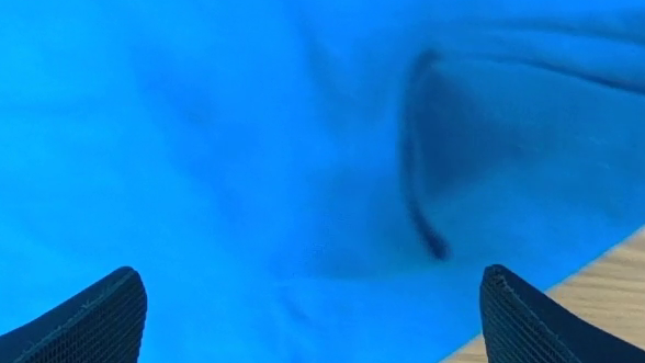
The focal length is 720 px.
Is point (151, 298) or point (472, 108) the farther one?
point (151, 298)

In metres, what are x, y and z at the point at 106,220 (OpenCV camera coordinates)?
(-0.068, 0.012, 0.227)

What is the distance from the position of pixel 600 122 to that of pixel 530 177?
22 millimetres

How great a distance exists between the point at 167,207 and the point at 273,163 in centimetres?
4.0

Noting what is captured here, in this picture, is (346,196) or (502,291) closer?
(502,291)

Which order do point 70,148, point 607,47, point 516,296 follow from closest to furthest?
point 516,296, point 607,47, point 70,148

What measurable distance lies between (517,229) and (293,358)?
0.09 meters

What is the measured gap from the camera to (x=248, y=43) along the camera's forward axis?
18.7cm

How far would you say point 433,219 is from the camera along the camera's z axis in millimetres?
192

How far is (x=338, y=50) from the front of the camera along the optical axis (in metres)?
0.18

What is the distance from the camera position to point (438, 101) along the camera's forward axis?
7.01 inches

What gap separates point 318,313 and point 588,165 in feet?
0.30

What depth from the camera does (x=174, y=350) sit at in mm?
241

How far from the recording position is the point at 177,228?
22.0cm

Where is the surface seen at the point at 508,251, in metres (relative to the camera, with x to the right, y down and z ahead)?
(0.050, 0.019, 0.190)

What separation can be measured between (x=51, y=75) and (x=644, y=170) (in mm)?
163

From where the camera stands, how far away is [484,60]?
171 millimetres

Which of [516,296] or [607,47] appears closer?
[516,296]

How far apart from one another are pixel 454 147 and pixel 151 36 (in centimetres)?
8.6

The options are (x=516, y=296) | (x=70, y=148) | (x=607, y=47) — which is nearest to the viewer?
(x=516, y=296)

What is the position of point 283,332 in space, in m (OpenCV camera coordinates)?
(-0.012, 0.048, 0.224)

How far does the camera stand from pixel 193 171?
0.686 ft

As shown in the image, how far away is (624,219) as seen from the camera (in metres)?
0.18
